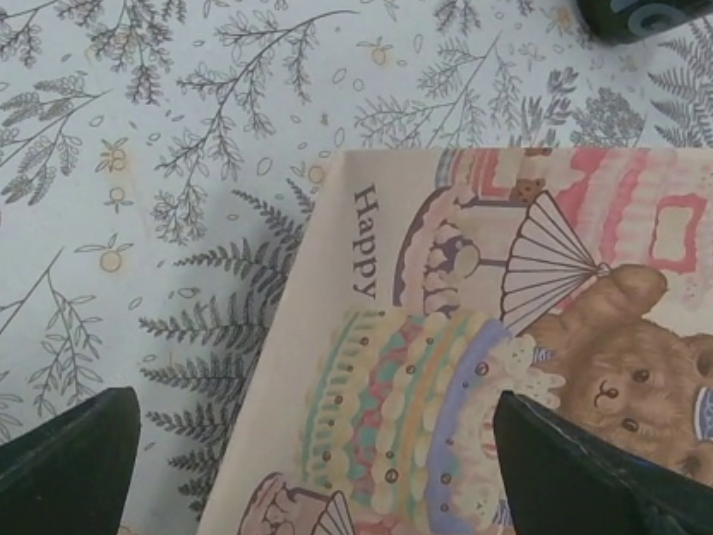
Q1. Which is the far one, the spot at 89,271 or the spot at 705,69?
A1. The spot at 705,69

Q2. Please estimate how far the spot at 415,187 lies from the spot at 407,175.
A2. 0.6cm

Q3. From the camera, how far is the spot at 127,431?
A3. 13.9cm

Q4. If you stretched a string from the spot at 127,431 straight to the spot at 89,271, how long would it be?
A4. 13.7cm

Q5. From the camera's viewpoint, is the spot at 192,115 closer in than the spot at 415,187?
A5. No

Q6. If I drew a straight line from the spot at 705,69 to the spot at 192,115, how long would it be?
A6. 41.0cm

